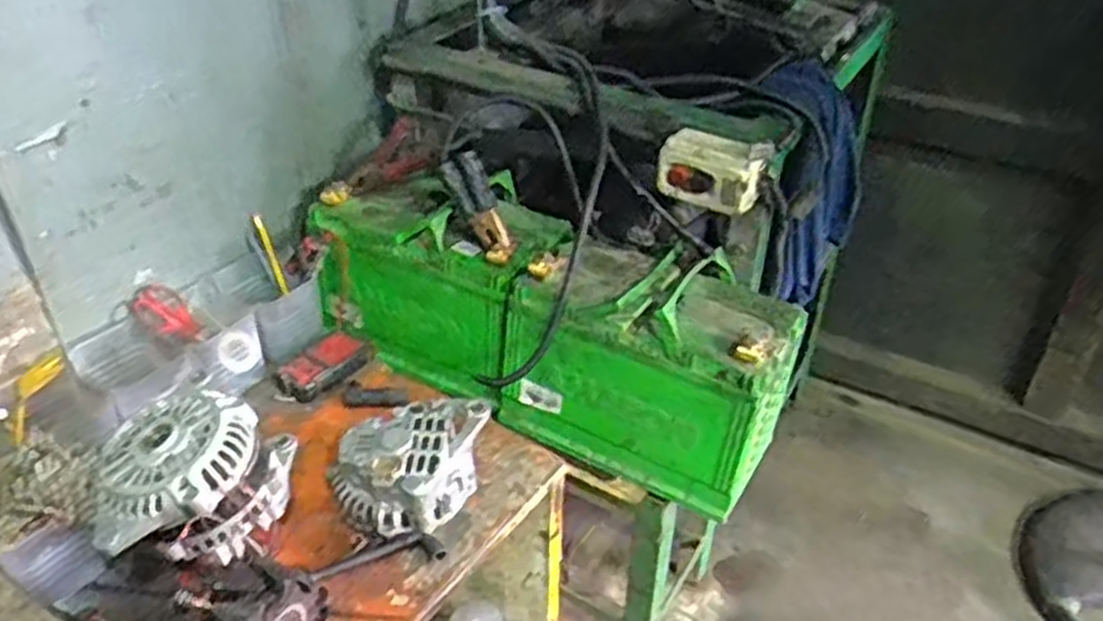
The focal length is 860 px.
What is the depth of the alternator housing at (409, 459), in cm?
86.1
